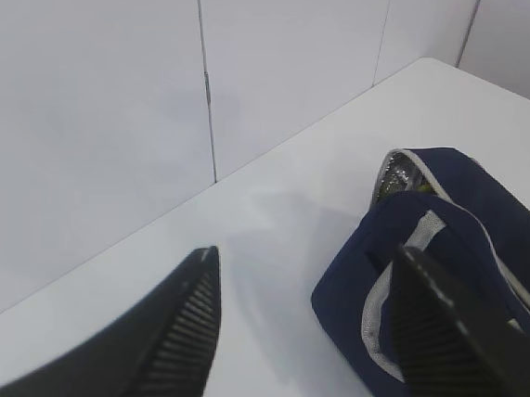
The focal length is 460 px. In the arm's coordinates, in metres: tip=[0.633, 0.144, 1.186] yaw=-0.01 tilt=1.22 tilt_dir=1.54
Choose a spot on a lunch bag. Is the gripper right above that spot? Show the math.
Lunch bag: pixel (482, 201)
Where the gripper would land: below the image
Offset right in the image ≈ 0.178 m
Offset up in the image ≈ 0.222 m
Image right, in the arm's axes = (cos(yaw), sin(yaw)) = (cos(-0.01), sin(-0.01)) = (1.000, -0.010)
Image up, in the arm's axes = (-sin(yaw), cos(yaw)) = (0.010, 1.000)
Move = offset right × image right + offset up × image up = 0.178 × (1.000, -0.010) + 0.222 × (0.010, 1.000) = (0.180, 0.220) m
Target = tip + move = (0.633, 0.144) + (0.180, 0.220) = (0.813, 0.364) m
Distance to move = √(0.180² + 0.220²) = 0.284 m
Lined up (within 0.02 m)? 0.284 ≥ 0.02, so no
